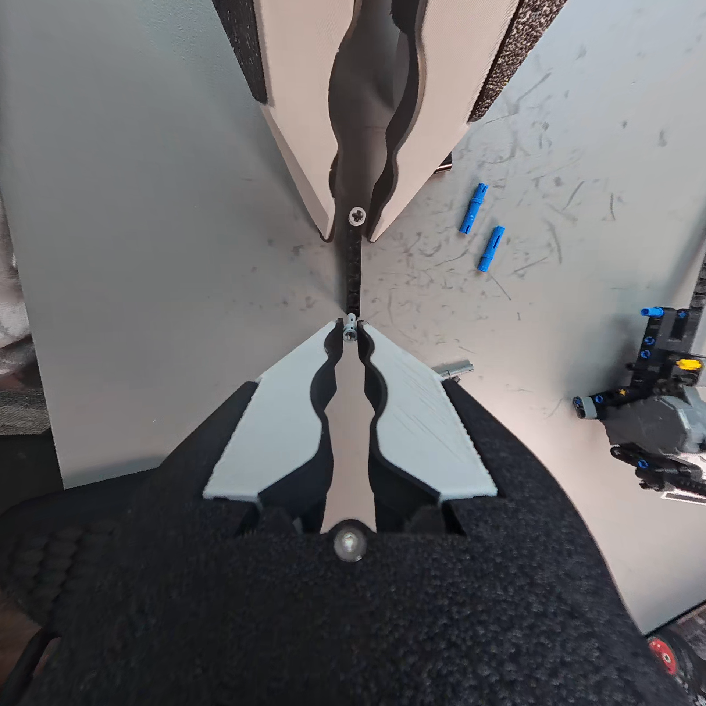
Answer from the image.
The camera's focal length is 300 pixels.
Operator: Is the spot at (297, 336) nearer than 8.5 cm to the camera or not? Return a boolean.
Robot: false
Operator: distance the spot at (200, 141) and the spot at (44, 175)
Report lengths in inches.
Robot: 2.9 in
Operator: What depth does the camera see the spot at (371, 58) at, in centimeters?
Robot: 13.1 cm
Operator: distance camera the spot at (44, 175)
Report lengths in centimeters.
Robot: 13.7 cm
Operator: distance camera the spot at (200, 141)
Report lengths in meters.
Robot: 0.137 m
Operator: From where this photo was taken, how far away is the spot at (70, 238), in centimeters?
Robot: 14.7 cm
